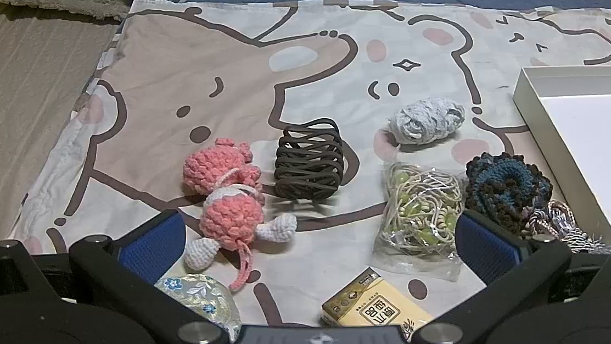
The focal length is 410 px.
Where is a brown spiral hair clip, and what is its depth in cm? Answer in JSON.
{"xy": [313, 167], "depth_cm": 37.1}
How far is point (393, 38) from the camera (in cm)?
57.7
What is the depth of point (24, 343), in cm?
4.7
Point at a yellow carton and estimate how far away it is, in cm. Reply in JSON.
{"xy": [373, 308], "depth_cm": 27.9}
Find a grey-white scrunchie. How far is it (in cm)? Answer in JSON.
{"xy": [425, 121], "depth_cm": 41.6}
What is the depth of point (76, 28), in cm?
62.8
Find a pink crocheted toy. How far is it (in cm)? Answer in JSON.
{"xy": [227, 201], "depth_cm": 33.1}
